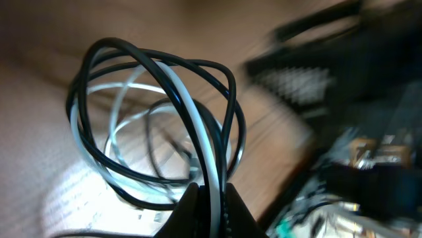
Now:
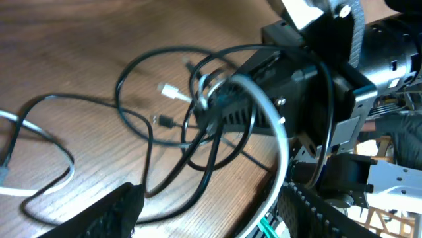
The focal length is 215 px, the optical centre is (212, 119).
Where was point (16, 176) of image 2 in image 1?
out of view
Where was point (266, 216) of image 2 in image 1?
[286, 221]
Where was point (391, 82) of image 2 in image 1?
moved
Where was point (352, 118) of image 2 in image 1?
moved
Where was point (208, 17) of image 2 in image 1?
out of view
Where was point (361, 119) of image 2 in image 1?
moved
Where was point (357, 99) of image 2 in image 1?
moved
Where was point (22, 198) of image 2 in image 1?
out of view
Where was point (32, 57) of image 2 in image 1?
out of view
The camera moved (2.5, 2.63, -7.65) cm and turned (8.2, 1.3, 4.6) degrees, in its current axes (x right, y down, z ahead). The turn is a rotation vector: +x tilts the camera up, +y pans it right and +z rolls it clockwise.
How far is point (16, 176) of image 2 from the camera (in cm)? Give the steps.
Match in image 1: out of view, so can't triangulate
Depth by eye ~ 21.0 cm
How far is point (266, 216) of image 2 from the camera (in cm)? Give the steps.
Match in image 1: (286, 221)
Lens distortion: small
Corrected for the turn = (286, 221) rotated by (-8.2, -1.3, -4.6) degrees = (296, 254)
Disparity in y = 254 - 216 = 38 px
Pixels from centre = 254 - 119 = 135 px
Depth = (focal length * move down - pixels from centre * move ahead) / disparity = (215 * 2.63 - 135 * (-7.65)) / 38 = (565.45 - (-1032.75)) / 38 = 1598.2 / 38 = 42.1 cm
